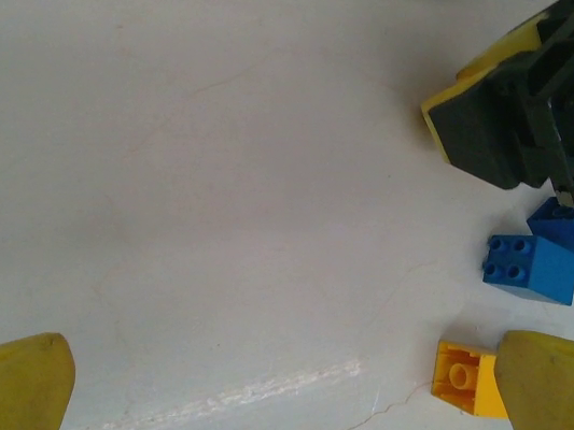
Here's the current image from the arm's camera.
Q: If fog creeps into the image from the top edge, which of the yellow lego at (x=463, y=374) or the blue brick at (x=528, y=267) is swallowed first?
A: the blue brick
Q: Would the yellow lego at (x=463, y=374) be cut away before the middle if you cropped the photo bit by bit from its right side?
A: yes
